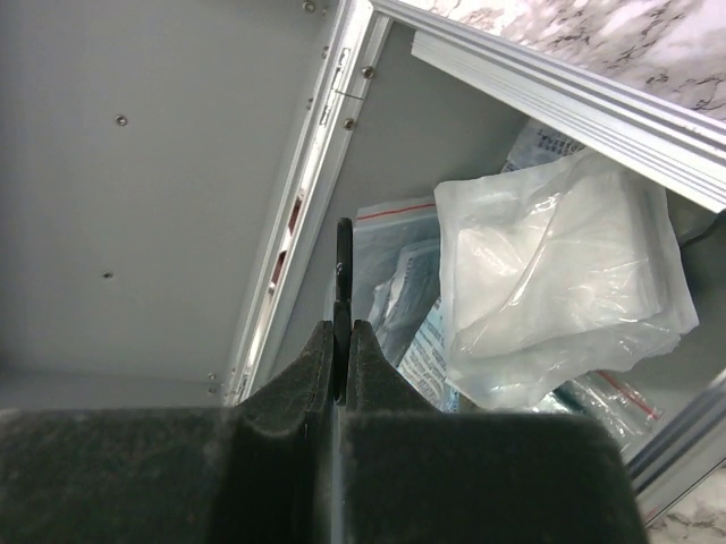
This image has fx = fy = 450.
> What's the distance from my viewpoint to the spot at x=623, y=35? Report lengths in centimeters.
20.0 cm
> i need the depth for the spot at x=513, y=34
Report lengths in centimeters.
25.0 cm
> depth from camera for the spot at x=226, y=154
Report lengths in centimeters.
21.8 cm
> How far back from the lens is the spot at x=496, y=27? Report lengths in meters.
0.260 m
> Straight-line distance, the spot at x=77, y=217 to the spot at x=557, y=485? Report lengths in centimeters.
24.3 cm
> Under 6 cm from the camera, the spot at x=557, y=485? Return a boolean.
True
